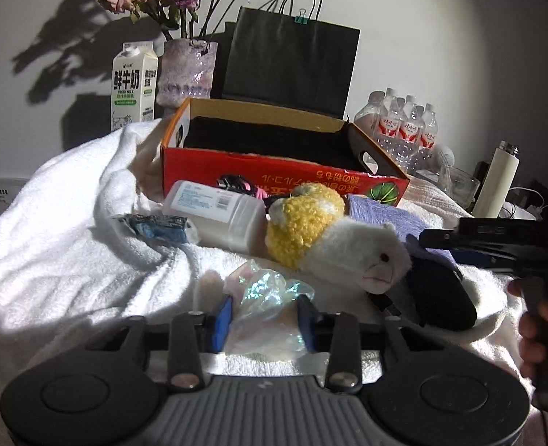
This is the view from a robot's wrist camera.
From the translucent pack @ (x=213, y=209), how far is the crinkled iridescent plastic bag @ (x=269, y=289) (cm)?
The distance is about 9.0 centimetres.
Compute the depth of the dark pouch @ (x=439, y=296) in camera coordinates. Give it in cm.
Around 18.5 centimetres.
Would you say the blue wrapper @ (x=156, y=224) sits under 40 centimetres away from the camera? Reply YES or NO.
YES
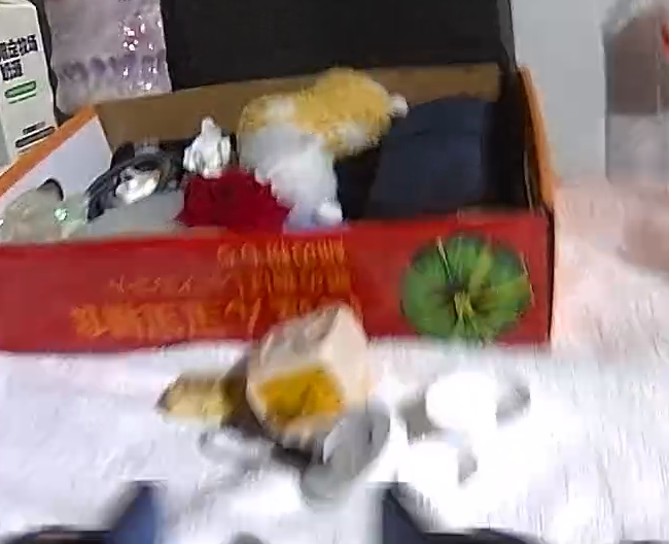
From the box @ (x=248, y=286), how far is point (x=419, y=258) (cm)?
The distance is about 7.7 centimetres.
Compute the depth of point (x=352, y=335) in camera coordinates. Give it in cm.
Around 29.4 centimetres.
Would you say the box @ (x=248, y=286) sits under 14 centimetres away from the camera? Reply YES or NO.
NO
